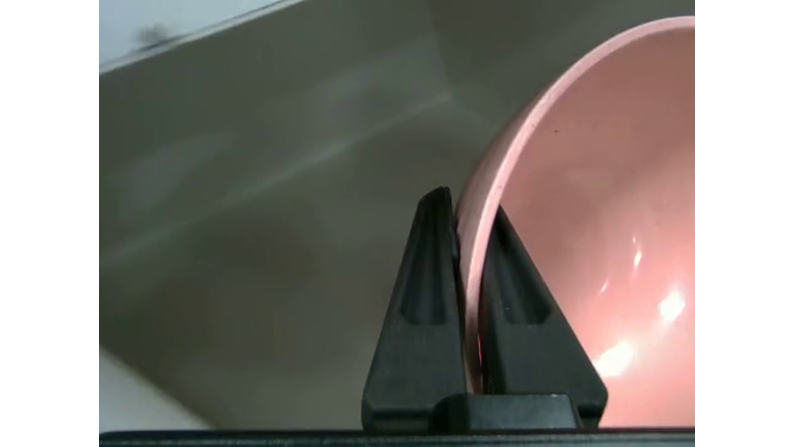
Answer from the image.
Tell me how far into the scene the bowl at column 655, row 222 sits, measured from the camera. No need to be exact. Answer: 6 in
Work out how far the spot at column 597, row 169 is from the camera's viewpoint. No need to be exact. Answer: 6 in
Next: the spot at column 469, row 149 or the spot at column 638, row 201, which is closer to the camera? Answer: the spot at column 638, row 201
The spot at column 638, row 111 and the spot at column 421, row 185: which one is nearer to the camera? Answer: the spot at column 638, row 111
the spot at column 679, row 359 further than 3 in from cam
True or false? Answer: true
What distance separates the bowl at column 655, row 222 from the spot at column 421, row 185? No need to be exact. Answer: 12 in
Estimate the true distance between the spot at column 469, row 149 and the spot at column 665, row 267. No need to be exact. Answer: 14 in
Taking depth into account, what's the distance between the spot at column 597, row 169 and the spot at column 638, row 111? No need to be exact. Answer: 1 in
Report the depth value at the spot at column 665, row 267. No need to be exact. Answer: 6 in
